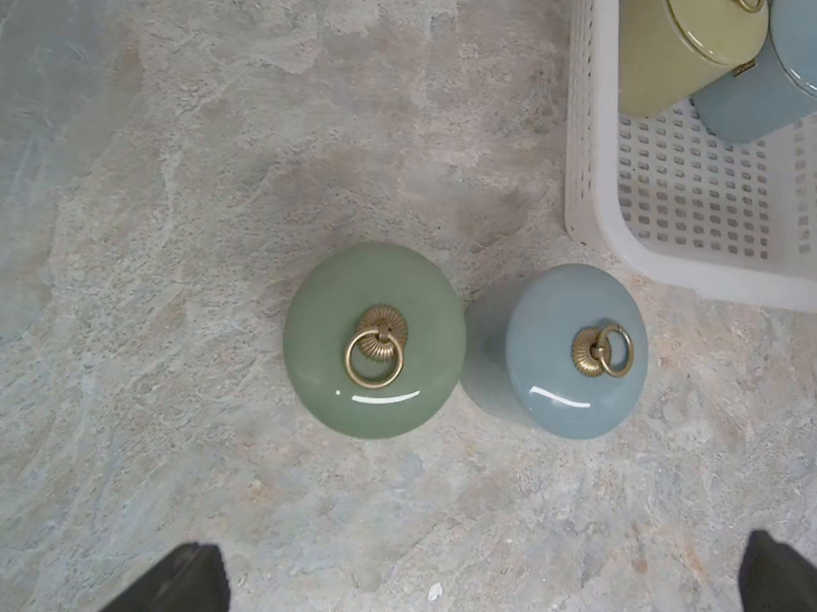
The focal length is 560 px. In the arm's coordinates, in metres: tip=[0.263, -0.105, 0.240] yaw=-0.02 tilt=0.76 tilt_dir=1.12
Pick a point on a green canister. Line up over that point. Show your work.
Green canister: at (376, 337)
Where the gripper would land: (330, 428)
Error right in the picture ≈ 0.005 m
Error up in the picture ≈ 0.041 m
Picture right, in the arm's axes = (cos(yaw), sin(yaw)) = (cos(-0.02), sin(-0.02)) = (1.000, -0.020)
Picture up, in the arm's axes = (-sin(yaw), cos(yaw)) = (0.020, 1.000)
Move = error right × picture right + error up × picture up = 0.005 × (1.000, -0.020) + 0.041 × (0.020, 1.000) = (0.006, 0.041) m
New position = tip + move = (0.263, -0.105) + (0.006, 0.041) = (0.269, -0.064) m
Length of the move = √(0.006² + 0.041²) = 0.041 m
Lined up before moving (within 0.02 m)? 0.041 ≥ 0.02, so no
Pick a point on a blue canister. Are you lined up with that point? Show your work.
Blue canister: at (573, 350)
Where the gripper would land: (330, 428)
Error right in the picture ≈ 0.099 m
Error up in the picture ≈ 0.037 m
Picture right, in the arm's axes = (cos(yaw), sin(yaw)) = (cos(-0.02), sin(-0.02)) = (1.000, -0.020)
Picture up, in the arm's axes = (-sin(yaw), cos(yaw)) = (0.020, 1.000)
Move = error right × picture right + error up × picture up = 0.099 × (1.000, -0.020) + 0.037 × (0.020, 1.000) = (0.100, 0.035) m
New position = tip + move = (0.263, -0.105) + (0.100, 0.035) = (0.363, -0.070) m
Length of the move = √(0.100² + 0.035²) = 0.106 m
Lined up (within 0.02 m)? 0.106 ≥ 0.02, so no
